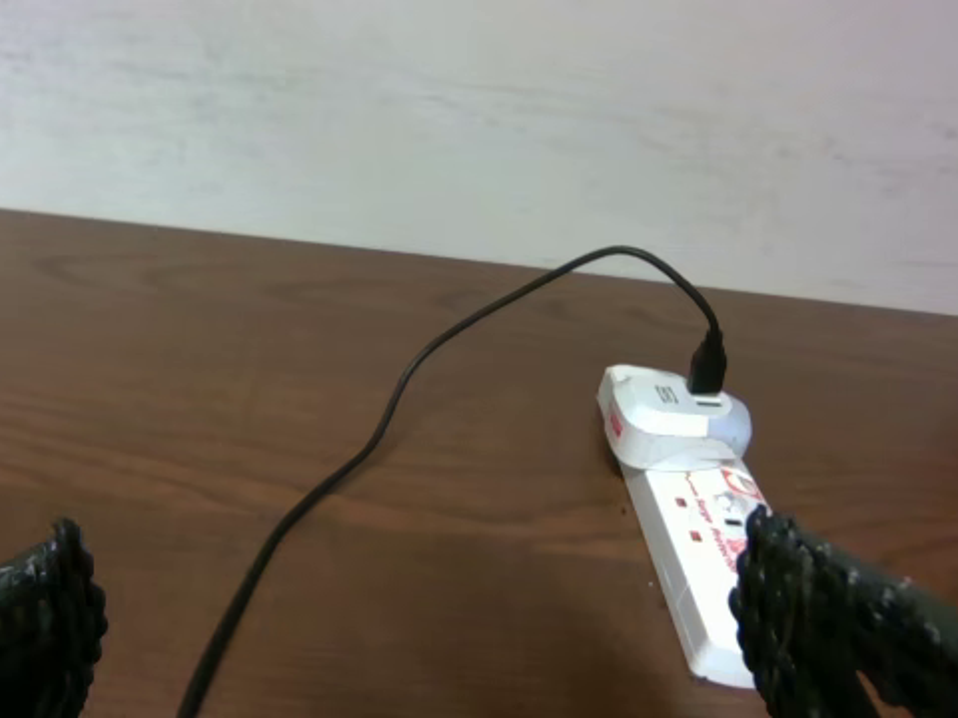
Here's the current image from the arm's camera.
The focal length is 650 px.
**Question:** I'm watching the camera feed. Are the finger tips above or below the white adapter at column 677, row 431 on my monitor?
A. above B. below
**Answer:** B

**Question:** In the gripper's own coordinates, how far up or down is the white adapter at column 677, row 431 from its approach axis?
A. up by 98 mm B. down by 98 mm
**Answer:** B

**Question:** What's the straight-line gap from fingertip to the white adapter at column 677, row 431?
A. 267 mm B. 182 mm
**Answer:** A

